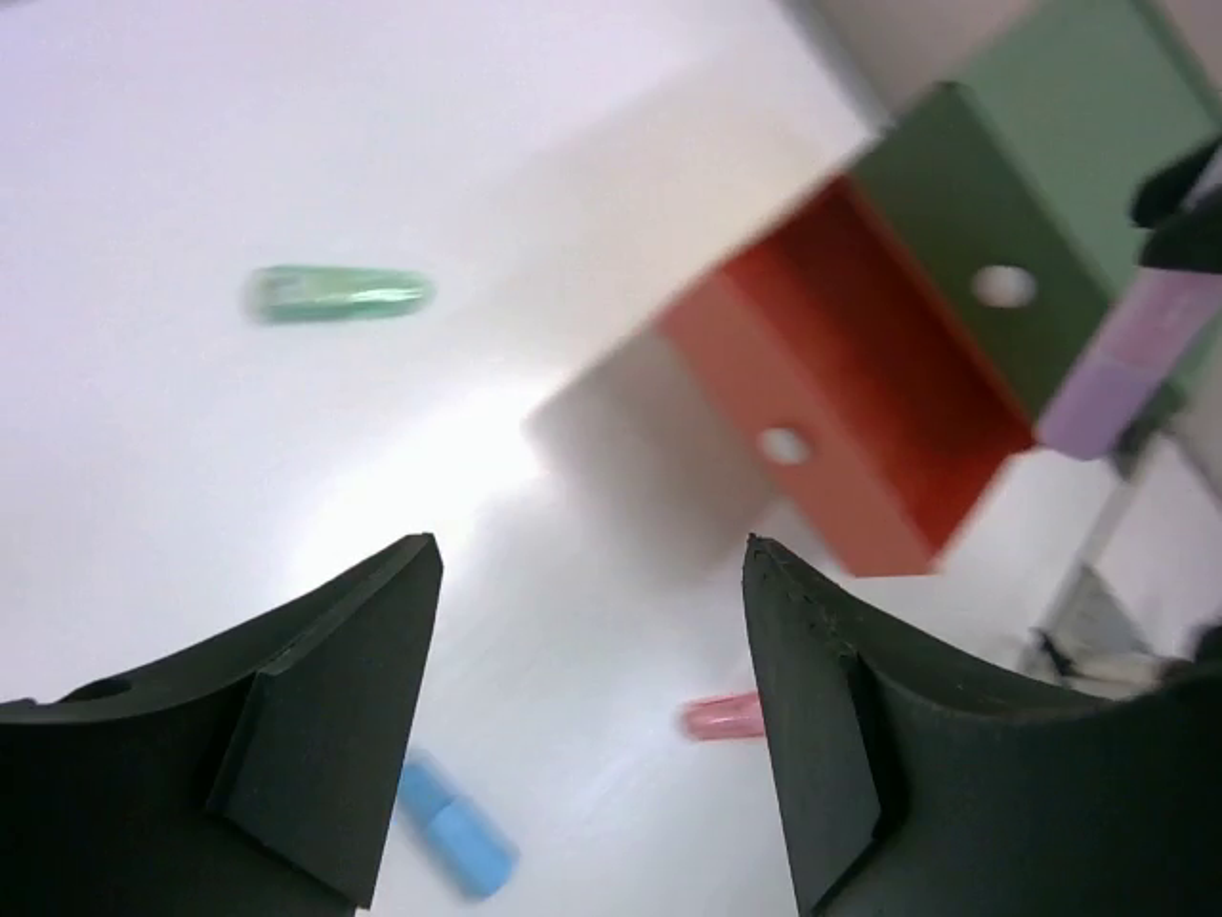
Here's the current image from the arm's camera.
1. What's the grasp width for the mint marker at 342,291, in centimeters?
It's about 2.9 cm across.
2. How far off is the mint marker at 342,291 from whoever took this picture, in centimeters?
The mint marker at 342,291 sits about 39.8 cm away.
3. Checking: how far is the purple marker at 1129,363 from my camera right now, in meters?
Roughly 0.232 m.
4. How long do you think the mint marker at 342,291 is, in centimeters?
Looks like 9.7 cm.
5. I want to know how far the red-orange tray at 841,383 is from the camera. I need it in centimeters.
Around 44.5 cm.
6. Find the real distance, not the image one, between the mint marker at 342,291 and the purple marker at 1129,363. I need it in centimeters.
About 35.4 cm, straight-line.
